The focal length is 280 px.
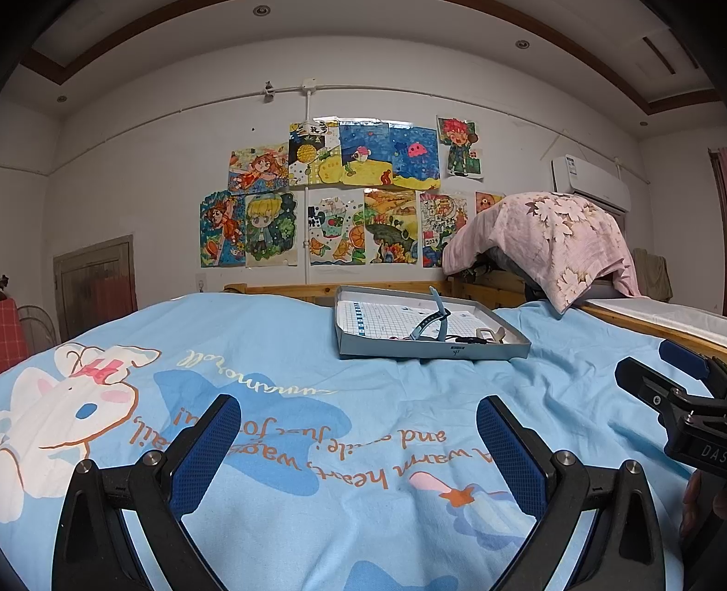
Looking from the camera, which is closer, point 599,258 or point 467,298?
point 599,258

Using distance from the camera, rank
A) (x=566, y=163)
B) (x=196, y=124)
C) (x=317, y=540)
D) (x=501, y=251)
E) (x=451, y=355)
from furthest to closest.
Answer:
1. (x=566, y=163)
2. (x=196, y=124)
3. (x=501, y=251)
4. (x=451, y=355)
5. (x=317, y=540)

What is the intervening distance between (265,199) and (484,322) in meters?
1.108

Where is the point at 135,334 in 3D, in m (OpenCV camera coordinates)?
(-0.339, 0.050, 0.320)

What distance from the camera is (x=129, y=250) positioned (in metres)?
1.181

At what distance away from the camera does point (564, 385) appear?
0.302 m

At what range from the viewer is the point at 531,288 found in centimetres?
74.8

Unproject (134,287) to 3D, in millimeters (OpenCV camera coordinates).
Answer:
(-1270, -75, 1210)

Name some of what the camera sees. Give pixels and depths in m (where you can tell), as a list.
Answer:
- blue-grey watch strap (430,318)
- blue cartoon sheet (280,410): 0.257 m
- shallow grey tray (432,351): 0.424 m

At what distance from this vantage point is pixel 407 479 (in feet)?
0.589

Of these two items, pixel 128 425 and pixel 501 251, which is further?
pixel 501 251

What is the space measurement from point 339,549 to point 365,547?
1.6cm

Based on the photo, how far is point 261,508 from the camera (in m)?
0.132

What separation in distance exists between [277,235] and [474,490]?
4.244 ft

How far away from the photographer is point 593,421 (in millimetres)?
216

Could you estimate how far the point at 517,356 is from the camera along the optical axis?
1.462 ft

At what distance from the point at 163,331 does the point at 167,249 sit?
1.172 meters

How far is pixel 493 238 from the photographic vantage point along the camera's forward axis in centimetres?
80.5
